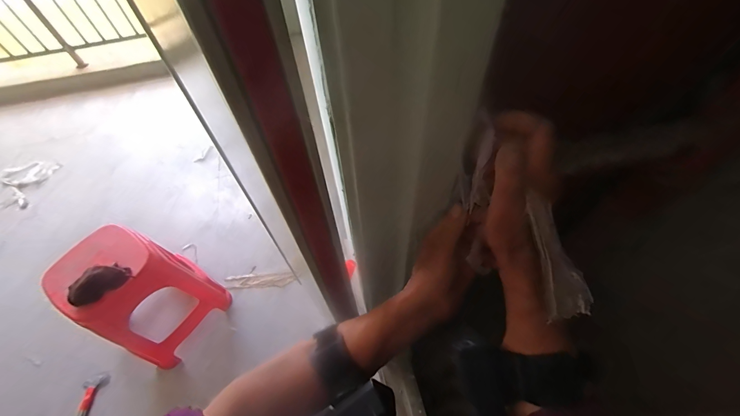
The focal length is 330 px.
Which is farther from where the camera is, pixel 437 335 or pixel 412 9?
pixel 437 335

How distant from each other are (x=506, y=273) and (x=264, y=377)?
9.63 inches

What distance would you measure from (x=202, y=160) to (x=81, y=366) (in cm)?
104.2

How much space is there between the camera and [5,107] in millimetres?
1880

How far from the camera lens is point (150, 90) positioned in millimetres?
2054

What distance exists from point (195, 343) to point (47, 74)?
200.4cm

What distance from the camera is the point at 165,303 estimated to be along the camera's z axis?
133.6 cm

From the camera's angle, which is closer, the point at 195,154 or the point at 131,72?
the point at 195,154

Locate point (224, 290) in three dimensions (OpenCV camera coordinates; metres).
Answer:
(-0.606, 0.347, 1.356)

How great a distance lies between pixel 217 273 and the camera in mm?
1463

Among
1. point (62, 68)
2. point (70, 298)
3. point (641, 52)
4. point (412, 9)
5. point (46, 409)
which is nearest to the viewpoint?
point (412, 9)

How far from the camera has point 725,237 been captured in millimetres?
874

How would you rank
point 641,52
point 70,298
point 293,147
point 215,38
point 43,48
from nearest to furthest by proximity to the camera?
1. point 215,38
2. point 293,147
3. point 641,52
4. point 70,298
5. point 43,48

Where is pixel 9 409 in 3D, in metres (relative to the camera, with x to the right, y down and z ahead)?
(-1.302, 0.729, 1.174)

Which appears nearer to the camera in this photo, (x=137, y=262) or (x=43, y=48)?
(x=137, y=262)

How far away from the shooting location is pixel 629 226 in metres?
1.055

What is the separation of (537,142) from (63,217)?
2.122m

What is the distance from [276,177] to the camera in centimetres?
26.5

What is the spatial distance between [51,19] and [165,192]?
110.1 centimetres

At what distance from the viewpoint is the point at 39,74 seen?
1.993 m

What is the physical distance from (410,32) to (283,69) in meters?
0.084

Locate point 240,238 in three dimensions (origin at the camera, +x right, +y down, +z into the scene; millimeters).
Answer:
(-610, 143, 1529)

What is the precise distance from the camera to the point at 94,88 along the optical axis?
6.633ft
